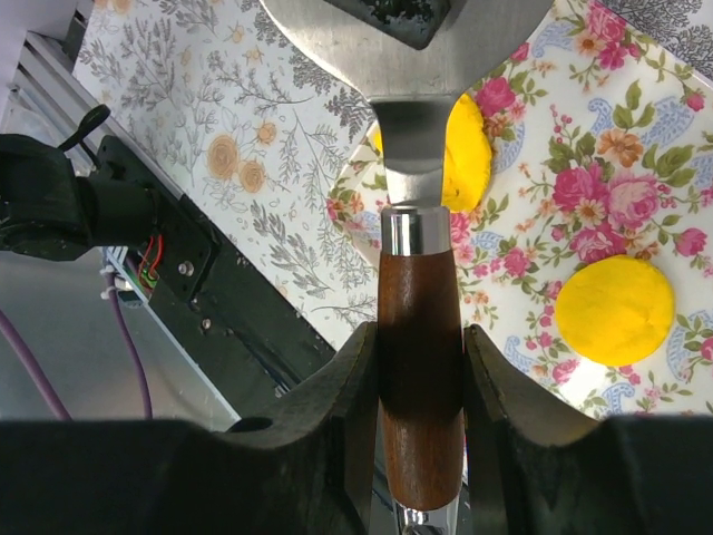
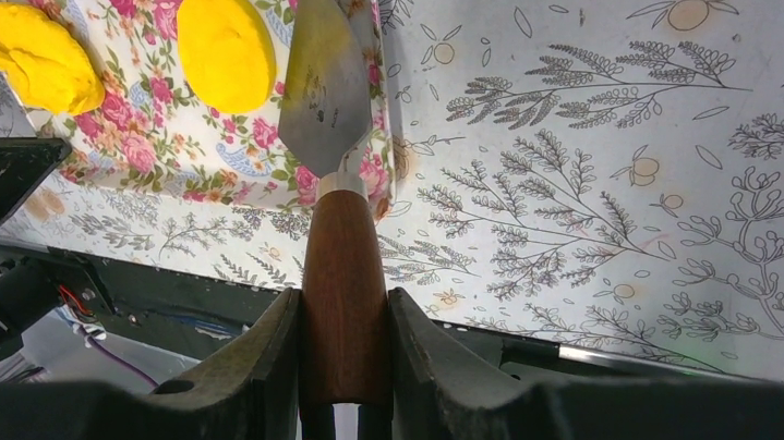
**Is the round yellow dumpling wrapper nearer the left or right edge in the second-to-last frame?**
right

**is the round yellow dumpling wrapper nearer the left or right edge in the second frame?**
left

